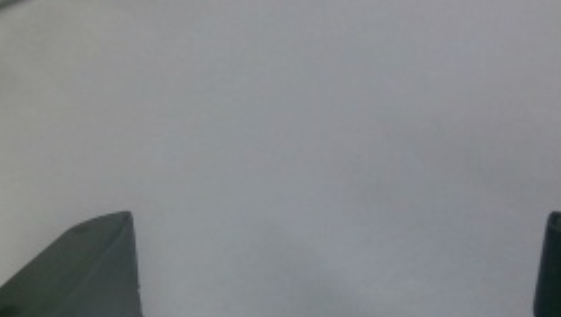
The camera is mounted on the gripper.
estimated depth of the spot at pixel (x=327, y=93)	20.4 cm
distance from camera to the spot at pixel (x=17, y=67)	25.1 cm
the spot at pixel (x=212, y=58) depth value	23.1 cm
